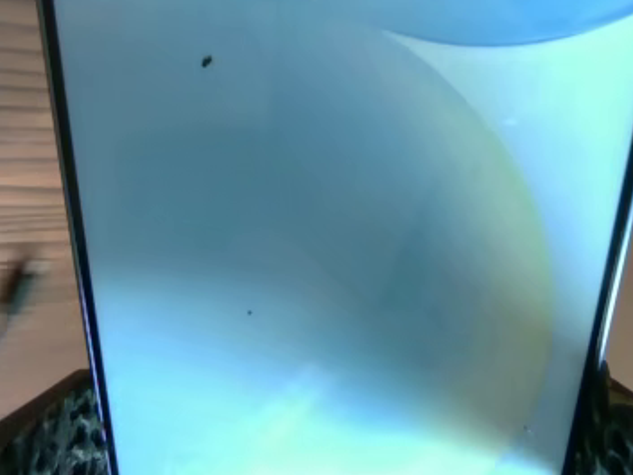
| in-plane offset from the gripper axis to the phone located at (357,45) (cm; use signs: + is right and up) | (0.2, 5.8) |
